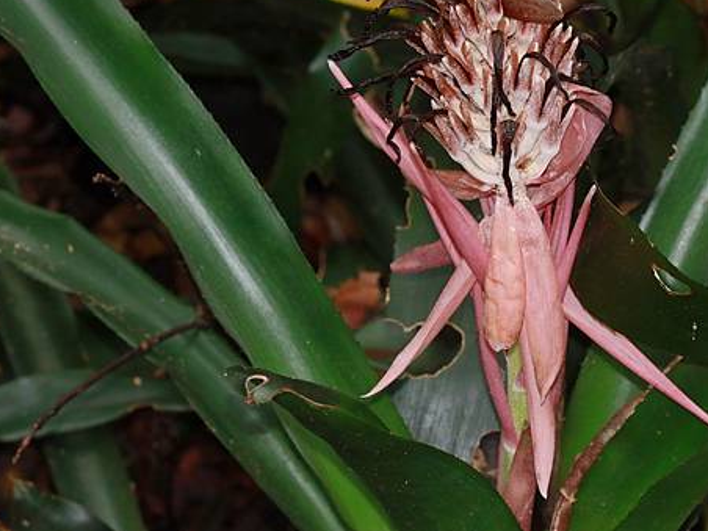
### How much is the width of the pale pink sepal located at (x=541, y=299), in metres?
0.014 metres.

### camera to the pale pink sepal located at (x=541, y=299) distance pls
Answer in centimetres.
83.4 centimetres.

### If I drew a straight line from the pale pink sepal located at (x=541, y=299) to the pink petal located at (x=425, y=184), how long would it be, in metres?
0.064 metres.

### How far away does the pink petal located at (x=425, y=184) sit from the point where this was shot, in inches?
32.8 inches.

